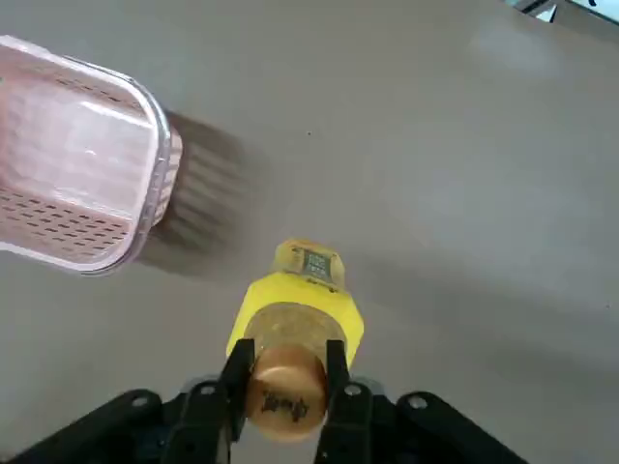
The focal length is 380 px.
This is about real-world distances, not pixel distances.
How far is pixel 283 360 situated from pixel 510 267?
564 millimetres

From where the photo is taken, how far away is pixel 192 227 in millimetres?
544

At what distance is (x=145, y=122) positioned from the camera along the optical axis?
507 millimetres

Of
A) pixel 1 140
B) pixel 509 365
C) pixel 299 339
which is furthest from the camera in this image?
pixel 509 365

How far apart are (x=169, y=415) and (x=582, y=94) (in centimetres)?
68.4

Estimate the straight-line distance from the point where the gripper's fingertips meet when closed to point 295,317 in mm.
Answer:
17

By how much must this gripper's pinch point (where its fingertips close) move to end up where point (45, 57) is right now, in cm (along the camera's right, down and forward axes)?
(-23.4, -21.5, 18.4)

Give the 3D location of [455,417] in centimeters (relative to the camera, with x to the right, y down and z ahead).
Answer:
(3.7, 4.6, 9.5)

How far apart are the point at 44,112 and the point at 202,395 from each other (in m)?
0.554

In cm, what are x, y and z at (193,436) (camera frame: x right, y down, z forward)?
(-2.6, 4.3, 8.1)

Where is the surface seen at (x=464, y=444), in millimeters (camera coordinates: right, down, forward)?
(35, 47, 85)

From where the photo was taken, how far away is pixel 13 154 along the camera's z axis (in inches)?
19.86

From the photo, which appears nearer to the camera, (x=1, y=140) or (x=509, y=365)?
(x=1, y=140)

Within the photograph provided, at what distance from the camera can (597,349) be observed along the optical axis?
631 millimetres

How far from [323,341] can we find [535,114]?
22.17 inches

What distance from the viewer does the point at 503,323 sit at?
60.9 centimetres

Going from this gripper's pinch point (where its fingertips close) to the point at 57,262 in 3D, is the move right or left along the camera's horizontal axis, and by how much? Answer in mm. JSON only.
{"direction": "left", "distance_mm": 243}

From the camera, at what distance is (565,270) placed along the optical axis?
1.972 ft

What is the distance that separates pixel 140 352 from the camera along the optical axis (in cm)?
57.0

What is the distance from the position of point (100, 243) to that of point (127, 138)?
0.161 m

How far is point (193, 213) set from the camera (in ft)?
1.773

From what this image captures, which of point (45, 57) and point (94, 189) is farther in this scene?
point (94, 189)

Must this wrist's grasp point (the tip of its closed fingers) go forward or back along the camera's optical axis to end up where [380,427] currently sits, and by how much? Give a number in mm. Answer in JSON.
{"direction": "back", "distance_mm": 58}

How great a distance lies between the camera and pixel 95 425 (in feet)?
0.301

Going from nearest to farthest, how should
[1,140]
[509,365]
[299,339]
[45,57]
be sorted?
[299,339], [45,57], [1,140], [509,365]

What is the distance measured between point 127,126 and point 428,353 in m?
0.566
